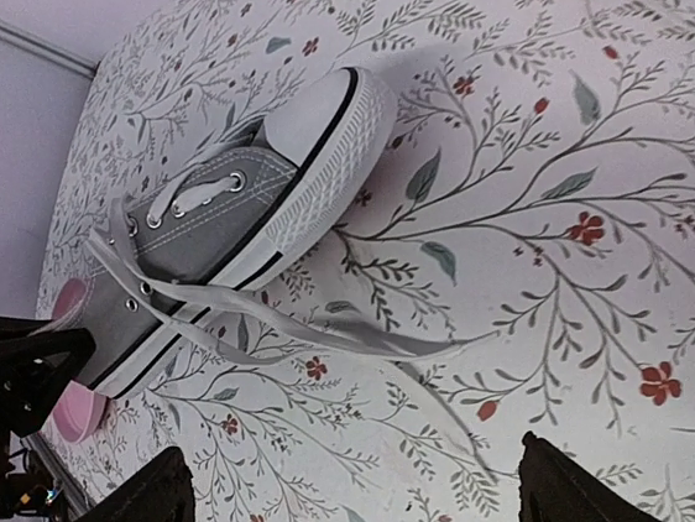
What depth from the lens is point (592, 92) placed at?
0.173 metres

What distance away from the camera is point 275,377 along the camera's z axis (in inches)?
10.05

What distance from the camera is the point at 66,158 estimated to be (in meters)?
0.713

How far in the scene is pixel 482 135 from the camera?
0.205 m

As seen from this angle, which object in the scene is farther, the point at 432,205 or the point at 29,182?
the point at 29,182

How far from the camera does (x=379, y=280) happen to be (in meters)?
0.226

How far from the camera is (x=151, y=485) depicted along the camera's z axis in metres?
0.074

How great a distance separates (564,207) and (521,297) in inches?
1.83

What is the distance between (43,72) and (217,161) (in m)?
0.797

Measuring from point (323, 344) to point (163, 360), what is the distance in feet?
0.318

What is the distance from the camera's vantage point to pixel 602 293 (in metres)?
0.159

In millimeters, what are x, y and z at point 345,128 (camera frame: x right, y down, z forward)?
(-1, -55, 170)

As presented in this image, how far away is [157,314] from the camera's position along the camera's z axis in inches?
7.82

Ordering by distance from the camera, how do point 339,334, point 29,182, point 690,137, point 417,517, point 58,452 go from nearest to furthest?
point 690,137 → point 417,517 → point 339,334 → point 58,452 → point 29,182

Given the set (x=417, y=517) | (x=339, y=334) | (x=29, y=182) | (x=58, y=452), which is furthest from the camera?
(x=29, y=182)

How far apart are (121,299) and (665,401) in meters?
0.267

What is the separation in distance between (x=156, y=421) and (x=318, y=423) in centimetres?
18.5

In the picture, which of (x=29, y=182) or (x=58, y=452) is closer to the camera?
(x=58, y=452)

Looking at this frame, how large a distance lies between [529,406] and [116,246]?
210 millimetres

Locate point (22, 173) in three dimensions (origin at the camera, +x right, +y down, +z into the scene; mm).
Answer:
(-631, -166, 638)

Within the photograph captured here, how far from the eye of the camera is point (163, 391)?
325 millimetres

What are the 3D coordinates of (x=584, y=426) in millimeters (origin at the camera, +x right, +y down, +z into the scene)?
(101, 71, 152)

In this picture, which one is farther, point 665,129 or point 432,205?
point 432,205
